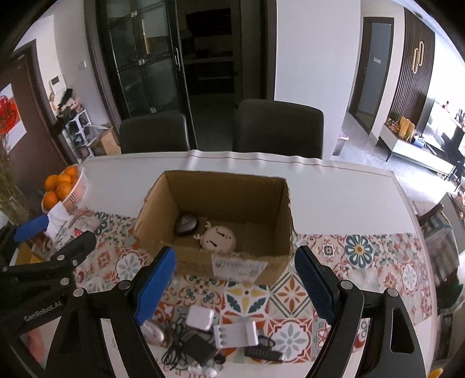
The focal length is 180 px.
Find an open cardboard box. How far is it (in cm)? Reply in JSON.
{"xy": [162, 209], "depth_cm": 33.4}
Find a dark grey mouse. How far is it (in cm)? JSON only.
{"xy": [186, 224], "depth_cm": 38.4}
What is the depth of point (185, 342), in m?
0.237
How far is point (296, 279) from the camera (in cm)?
33.0
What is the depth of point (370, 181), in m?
0.497
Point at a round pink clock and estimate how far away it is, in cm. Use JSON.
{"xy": [218, 239], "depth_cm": 35.4}
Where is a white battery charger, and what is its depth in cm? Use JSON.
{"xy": [236, 334], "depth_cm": 25.4}
